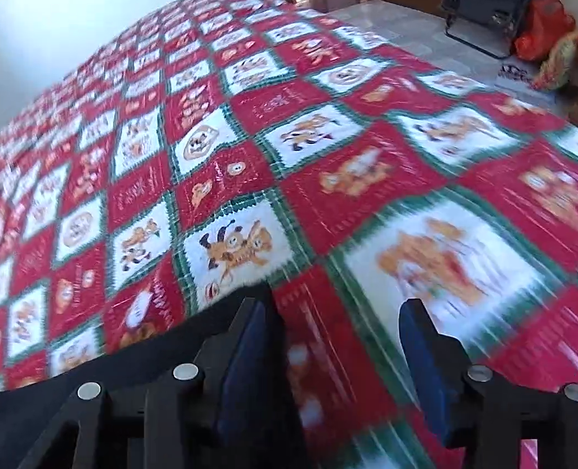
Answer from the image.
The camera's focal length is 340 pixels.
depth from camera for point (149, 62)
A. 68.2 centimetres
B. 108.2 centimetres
A
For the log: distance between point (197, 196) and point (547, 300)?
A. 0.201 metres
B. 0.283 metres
B
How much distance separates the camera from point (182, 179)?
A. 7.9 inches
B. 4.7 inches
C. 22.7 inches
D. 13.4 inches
D
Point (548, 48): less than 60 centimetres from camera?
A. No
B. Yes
A
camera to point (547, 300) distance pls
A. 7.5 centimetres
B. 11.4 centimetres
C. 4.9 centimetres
B
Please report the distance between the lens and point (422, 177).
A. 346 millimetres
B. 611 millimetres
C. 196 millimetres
C
